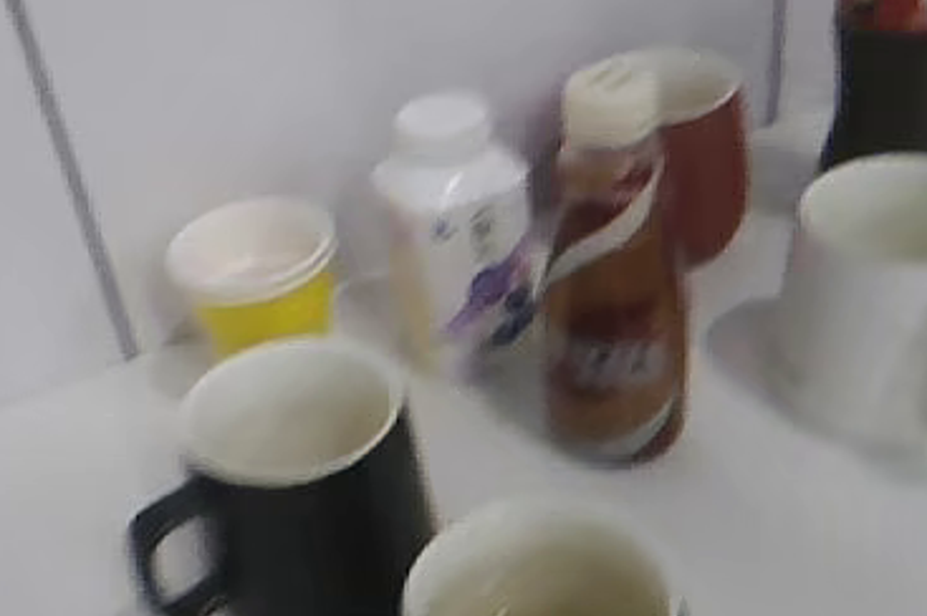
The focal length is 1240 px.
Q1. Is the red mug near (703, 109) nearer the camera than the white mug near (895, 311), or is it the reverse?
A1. The white mug, by the look of it.

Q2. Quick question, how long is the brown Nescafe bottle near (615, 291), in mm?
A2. close to 161 mm

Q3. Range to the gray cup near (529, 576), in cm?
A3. Maybe 39.8 cm.

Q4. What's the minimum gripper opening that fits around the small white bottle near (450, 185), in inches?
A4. 2.3 in, roughly.

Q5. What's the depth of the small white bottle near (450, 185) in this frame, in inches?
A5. Close to 20.6 in.

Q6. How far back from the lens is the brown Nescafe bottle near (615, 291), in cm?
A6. I'd estimate 46.6 cm.

